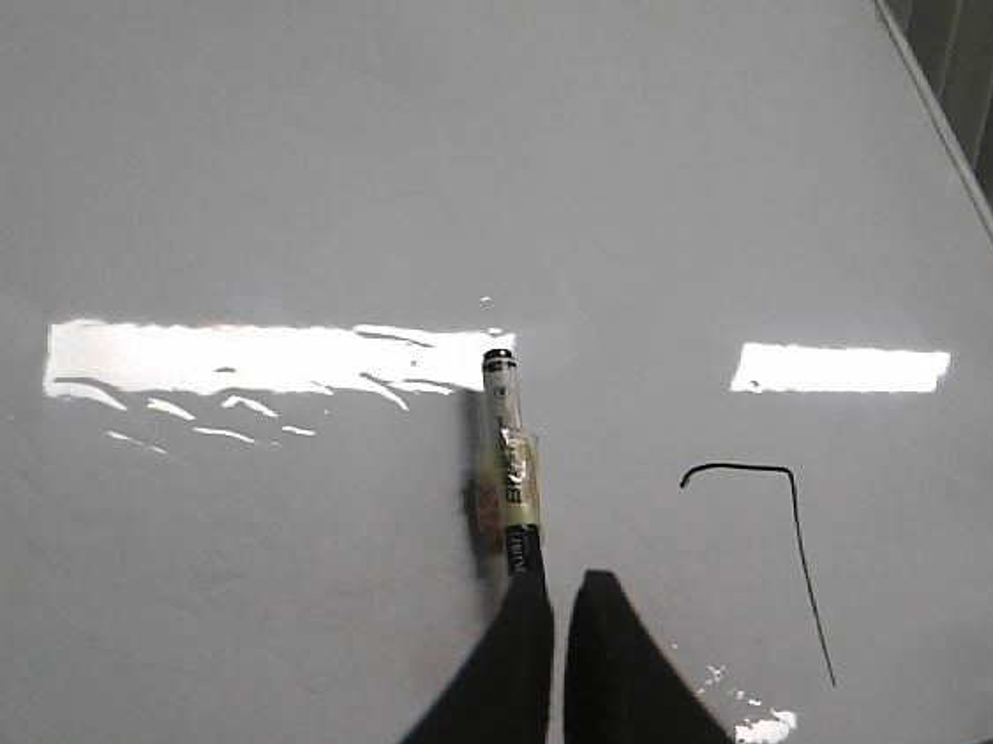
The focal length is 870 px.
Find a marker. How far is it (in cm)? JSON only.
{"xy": [512, 445], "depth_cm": 33.6}
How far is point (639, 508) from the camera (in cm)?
41.1
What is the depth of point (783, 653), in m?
0.415
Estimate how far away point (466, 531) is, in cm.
36.5
